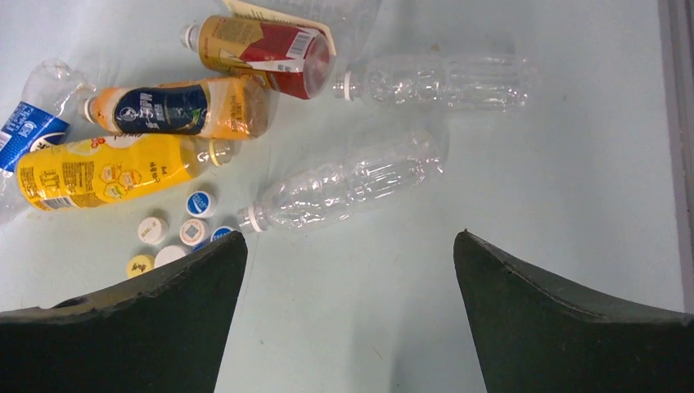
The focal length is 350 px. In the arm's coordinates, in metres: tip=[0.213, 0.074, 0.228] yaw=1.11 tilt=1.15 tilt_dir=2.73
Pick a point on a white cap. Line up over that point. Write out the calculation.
White cap: at (152, 229)
Spot straight below the gripper: (374, 270)
Error right in the image ≈ -0.244 m
Error up in the image ≈ 0.046 m
Image right, in the arm's axes = (cos(yaw), sin(yaw)) = (cos(1.11), sin(1.11)) = (0.445, 0.896)
Image up, in the arm's axes = (-sin(yaw), cos(yaw)) = (-0.896, 0.445)
Move = error right * image right + error up * image up = -0.244 * (0.445, 0.896) + 0.046 * (-0.896, 0.445) = (-0.150, -0.198) m
Target = tip + move = (0.213, 0.074) + (-0.150, -0.198) = (0.063, -0.124) m
Length of the move = sqrt((-0.150)^2 + (-0.198)^2) = 0.248 m
Lined up to begin with (within 0.02 m)? 0.248 >= 0.02, so no
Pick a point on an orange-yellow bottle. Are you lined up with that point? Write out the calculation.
Orange-yellow bottle: at (215, 106)
Spot straight below the gripper: (374, 270)
Error right in the image ≈ -0.161 m
Error up in the image ≈ 0.169 m
Image right, in the arm's axes = (cos(yaw), sin(yaw)) = (cos(1.11), sin(1.11)) = (0.445, 0.896)
Image up, in the arm's axes = (-sin(yaw), cos(yaw)) = (-0.896, 0.445)
Move = error right * image right + error up * image up = -0.161 * (0.445, 0.896) + 0.169 * (-0.896, 0.445) = (-0.223, -0.069) m
Target = tip + move = (0.213, 0.074) + (-0.223, -0.069) = (-0.010, 0.005) m
Length of the move = sqrt((-0.223)^2 + (-0.069)^2) = 0.233 m
Lined up (within 0.02 m)? 0.233 >= 0.02, so no
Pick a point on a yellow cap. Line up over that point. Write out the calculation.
Yellow cap: at (138, 261)
Spot straight below the gripper: (374, 270)
Error right in the image ≈ -0.256 m
Error up in the image ≈ 0.011 m
Image right, in the arm's axes = (cos(yaw), sin(yaw)) = (cos(1.11), sin(1.11)) = (0.445, 0.896)
Image up, in the arm's axes = (-sin(yaw), cos(yaw)) = (-0.896, 0.445)
Move = error right * image right + error up * image up = -0.256 * (0.445, 0.896) + 0.011 * (-0.896, 0.445) = (-0.124, -0.224) m
Target = tip + move = (0.213, 0.074) + (-0.124, -0.224) = (0.089, -0.150) m
Length of the move = sqrt((-0.124)^2 + (-0.224)^2) = 0.256 m
Lined up to begin with (within 0.02 m)? 0.256 >= 0.02, so no
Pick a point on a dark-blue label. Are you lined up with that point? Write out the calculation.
Dark-blue label: at (32, 131)
Spot straight below the gripper: (374, 270)
Error right in the image ≈ -0.377 m
Error up in the image ≈ 0.154 m
Image right, in the arm's axes = (cos(yaw), sin(yaw)) = (cos(1.11), sin(1.11)) = (0.445, 0.896)
Image up, in the arm's axes = (-sin(yaw), cos(yaw)) = (-0.896, 0.445)
Move = error right * image right + error up * image up = -0.377 * (0.445, 0.896) + 0.154 * (-0.896, 0.445) = (-0.306, -0.269) m
Target = tip + move = (0.213, 0.074) + (-0.306, -0.269) = (-0.093, -0.195) m
Length of the move = sqrt((-0.306)^2 + (-0.269)^2) = 0.407 m
Lined up (within 0.02 m)? 0.407 >= 0.02, so no
